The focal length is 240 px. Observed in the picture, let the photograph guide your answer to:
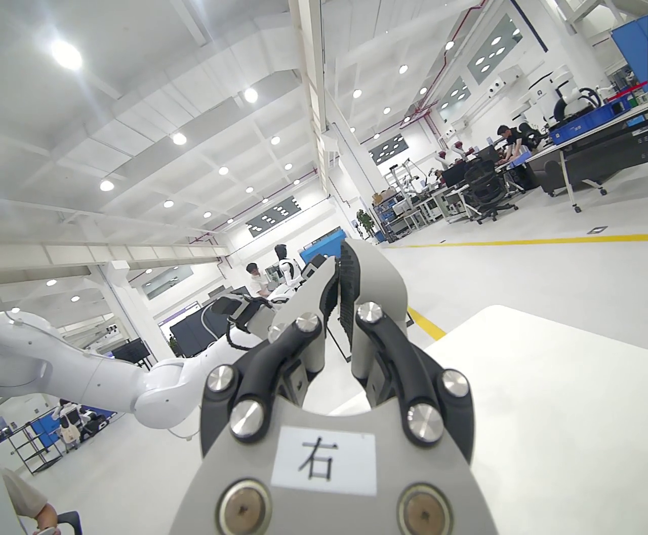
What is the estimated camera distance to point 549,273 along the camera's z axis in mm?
1829

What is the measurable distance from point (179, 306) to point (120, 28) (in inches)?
240.91

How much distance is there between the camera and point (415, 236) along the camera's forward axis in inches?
245.95

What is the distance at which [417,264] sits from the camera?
4.145 m

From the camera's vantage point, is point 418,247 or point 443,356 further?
point 418,247

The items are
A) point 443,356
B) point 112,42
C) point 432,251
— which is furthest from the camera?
point 432,251

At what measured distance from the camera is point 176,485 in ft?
5.908

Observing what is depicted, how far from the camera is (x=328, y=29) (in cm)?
310.6

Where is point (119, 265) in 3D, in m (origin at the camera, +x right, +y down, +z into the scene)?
(-4.302, 0.165, 4.681)

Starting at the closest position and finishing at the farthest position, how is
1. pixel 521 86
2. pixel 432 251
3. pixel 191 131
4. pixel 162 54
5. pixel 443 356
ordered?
pixel 443 356 < pixel 162 54 < pixel 191 131 < pixel 432 251 < pixel 521 86

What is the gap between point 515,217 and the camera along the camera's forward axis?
3.485 m

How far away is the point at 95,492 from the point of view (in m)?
2.222

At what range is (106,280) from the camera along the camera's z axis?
4580 millimetres

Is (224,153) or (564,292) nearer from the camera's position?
(564,292)

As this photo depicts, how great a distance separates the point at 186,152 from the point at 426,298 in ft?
14.105

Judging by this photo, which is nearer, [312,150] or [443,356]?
[443,356]

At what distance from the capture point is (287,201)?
7025 mm

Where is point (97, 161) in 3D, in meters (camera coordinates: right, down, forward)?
(-3.130, -1.307, 2.993)

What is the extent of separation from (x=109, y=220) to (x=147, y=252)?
5.255 feet

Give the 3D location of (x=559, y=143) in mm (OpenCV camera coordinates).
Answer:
(2329, -1150, 2264)

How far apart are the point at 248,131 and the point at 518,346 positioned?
4.943 metres

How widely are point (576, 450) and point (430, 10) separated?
5.577 meters

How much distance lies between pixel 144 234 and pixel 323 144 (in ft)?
14.865
